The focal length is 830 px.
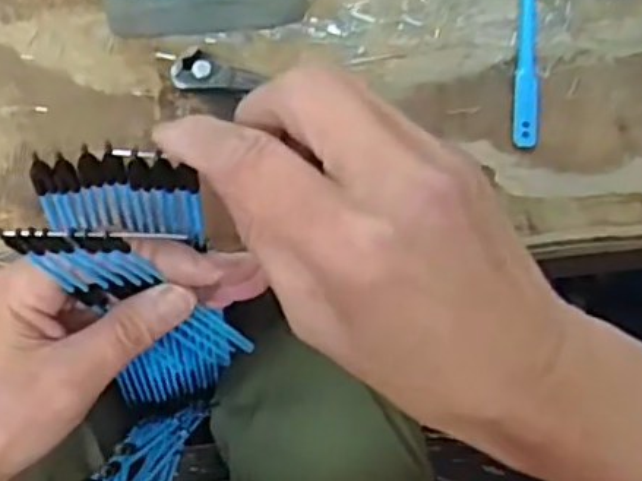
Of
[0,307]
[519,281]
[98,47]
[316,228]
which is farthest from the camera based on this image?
[98,47]

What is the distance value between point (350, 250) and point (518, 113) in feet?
0.946

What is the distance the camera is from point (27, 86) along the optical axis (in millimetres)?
456

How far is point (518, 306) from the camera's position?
10.14 inches

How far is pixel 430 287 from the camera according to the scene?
23.6 cm

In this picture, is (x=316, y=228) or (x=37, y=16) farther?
(x=37, y=16)

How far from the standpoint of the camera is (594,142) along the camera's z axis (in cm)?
48.7

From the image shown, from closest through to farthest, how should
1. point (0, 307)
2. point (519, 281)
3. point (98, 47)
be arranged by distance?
point (519, 281) → point (0, 307) → point (98, 47)

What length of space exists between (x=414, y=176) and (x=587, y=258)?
268 millimetres

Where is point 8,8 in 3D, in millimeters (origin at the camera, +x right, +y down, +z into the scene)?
(-184, -138, 475)

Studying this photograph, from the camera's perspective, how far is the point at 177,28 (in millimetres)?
476

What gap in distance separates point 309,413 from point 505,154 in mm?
180

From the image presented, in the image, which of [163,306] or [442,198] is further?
[163,306]

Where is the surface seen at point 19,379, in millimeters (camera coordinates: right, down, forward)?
(-114, 53, 300)

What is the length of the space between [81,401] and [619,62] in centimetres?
37.2

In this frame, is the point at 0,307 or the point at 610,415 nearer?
the point at 610,415

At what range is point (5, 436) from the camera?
0.299 meters

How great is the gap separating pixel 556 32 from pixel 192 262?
1.011ft

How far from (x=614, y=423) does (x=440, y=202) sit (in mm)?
92

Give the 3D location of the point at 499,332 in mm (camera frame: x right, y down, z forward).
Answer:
(52, 27, 253)

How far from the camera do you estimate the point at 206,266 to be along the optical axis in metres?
0.302

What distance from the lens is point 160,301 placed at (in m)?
0.309

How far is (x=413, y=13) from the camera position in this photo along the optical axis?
0.508 metres
